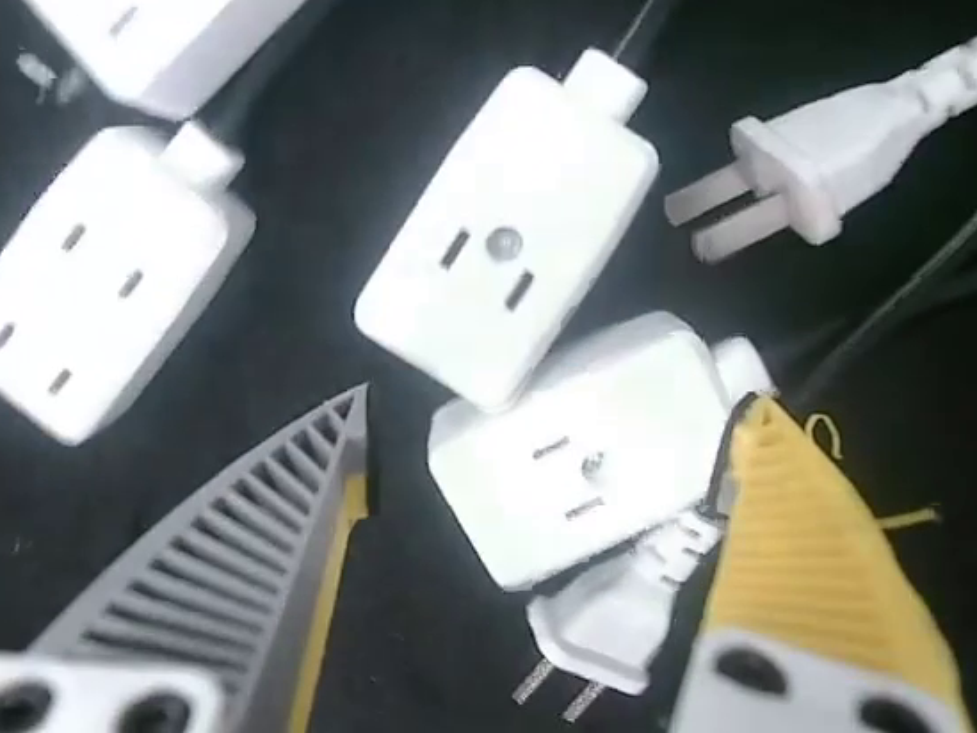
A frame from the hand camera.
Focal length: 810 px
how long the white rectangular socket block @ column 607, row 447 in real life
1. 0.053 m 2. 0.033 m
1.

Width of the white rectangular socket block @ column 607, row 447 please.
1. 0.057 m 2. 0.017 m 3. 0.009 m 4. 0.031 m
4.

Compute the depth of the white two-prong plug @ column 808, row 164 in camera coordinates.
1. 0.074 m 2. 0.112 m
2.

